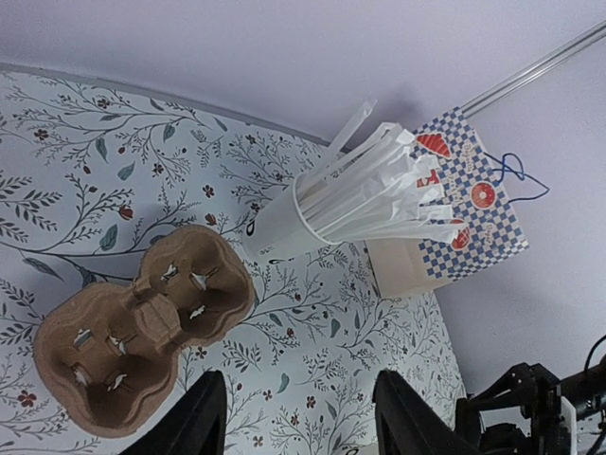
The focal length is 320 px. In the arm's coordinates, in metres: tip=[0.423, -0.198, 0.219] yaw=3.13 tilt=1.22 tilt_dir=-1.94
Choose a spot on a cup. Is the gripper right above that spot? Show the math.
Cup: pixel (278, 236)
Going straight down, the gripper lands at: (134, 393)
Error right in the image ≈ 0.110 m
Error up in the image ≈ 0.180 m
Image right, in the arm's axes = (cos(yaw), sin(yaw)) = (cos(3.13), sin(3.13)) = (-1.000, 0.012)
Image up, in the arm's axes = (-sin(yaw), cos(yaw)) = (-0.012, -1.000)
Move = error right × image right + error up × image up = 0.110 × (-1.000, 0.012) + 0.180 × (-0.012, -1.000) = (-0.112, -0.179) m
Target = tip + move = (0.423, -0.198) + (-0.112, -0.179) = (0.311, -0.377) m
Distance to move = √((-0.112)² + (-0.179)²) = 0.211 m
Lined up (within 0.02 m)? 0.211 ≥ 0.02, so no
